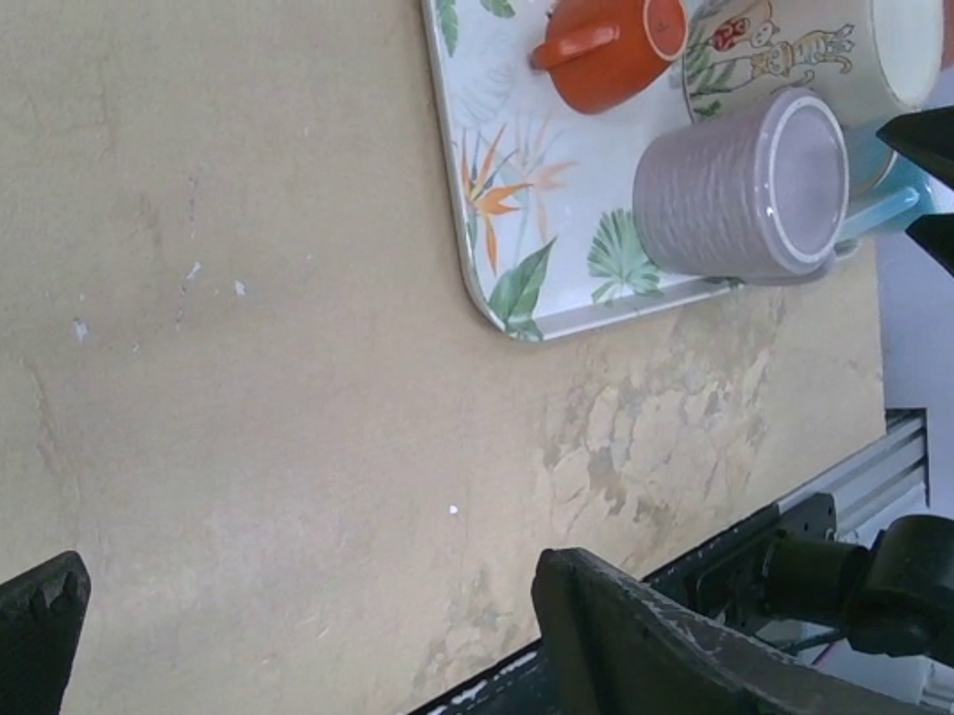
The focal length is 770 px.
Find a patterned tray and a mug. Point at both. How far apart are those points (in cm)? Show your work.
Patterned tray: pixel (563, 276), depth ≈ 44.6 cm
Mug: pixel (615, 40), depth ≈ 39.3 cm
Offset across the image ≈ 11.2 cm
Depth offset = 44.6 - 39.3 = 5.3 cm
Distance = √(offset across the image² + depth offset²) = √(11.2² + 5.3²) = 12.4 cm
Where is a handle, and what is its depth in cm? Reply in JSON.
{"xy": [563, 49], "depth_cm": 40.0}
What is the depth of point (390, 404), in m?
0.386
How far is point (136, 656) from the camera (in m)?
0.319
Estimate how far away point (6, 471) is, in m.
0.287
